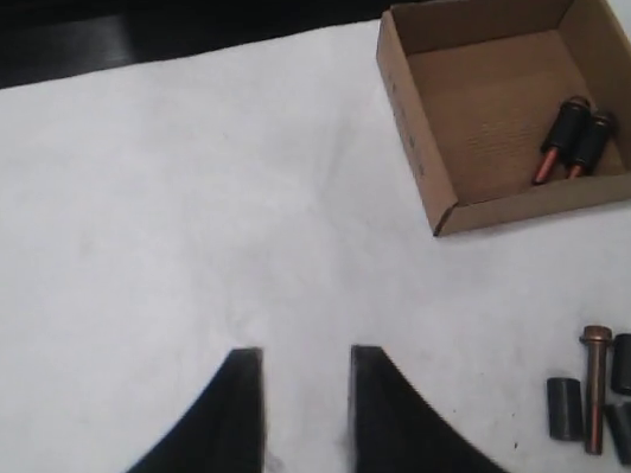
(1) How far from the box at 537,205 is point 199,236? Answer in cm.
Solution: 22.0
(2) 79 centimetres: is the box at 537,205 farther than that from the camera?
Solution: No.
(3) How far away does point 199,204 sit from the point where this was shot? Answer in cm.
Solution: 40.0
(4) For point 464,96 and point 527,385, which is farther from the camera?
Solution: point 464,96
(5) How far back from the lens is point 199,236? Answer in cm.
Solution: 39.1
(6) Length of the straight line joining point 248,416 and point 428,243? Answer in cm.
Solution: 31.5
